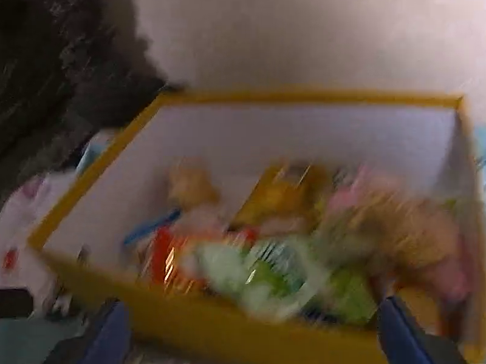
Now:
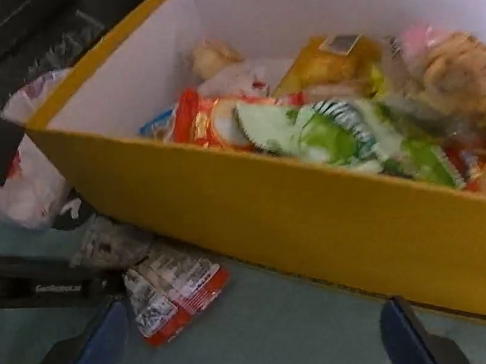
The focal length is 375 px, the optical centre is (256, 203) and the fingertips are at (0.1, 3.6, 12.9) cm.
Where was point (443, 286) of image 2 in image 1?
out of view
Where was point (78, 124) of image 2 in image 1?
[70, 242]
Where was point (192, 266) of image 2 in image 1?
out of view
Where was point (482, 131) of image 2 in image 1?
[396, 265]
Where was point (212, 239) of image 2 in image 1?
[183, 345]
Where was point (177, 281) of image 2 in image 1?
out of view
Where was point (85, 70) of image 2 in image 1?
[76, 193]
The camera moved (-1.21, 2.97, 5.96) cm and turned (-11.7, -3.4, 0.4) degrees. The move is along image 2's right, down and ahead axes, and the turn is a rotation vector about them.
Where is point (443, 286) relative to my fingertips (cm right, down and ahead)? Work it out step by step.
In image 1: out of view, so can't triangulate
Estimated depth ≈ 16.0 cm
Right of the camera ≈ 8.9 cm
Down from the camera ≈ 3.9 cm
From the fingertips = (right, down, depth) − fingertips = (8.9, 3.9, 16.0) − (0.1, 3.6, 12.9) = (8.8, 0.3, 3.1) cm
Between the fingers? no
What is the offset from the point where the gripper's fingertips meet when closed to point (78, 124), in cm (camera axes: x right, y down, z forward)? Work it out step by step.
In image 1: (70, 242)
Lens distortion: too large to triangulate
Estimated depth ≈ 26.0 cm
Right of the camera ≈ -13.7 cm
Down from the camera ≈ -6.1 cm
From the fingertips = (right, down, depth) − fingertips = (-13.7, -6.1, 26.0) − (0.1, 3.6, 12.9) = (-13.8, -9.7, 13.1) cm
Between the fingers? no
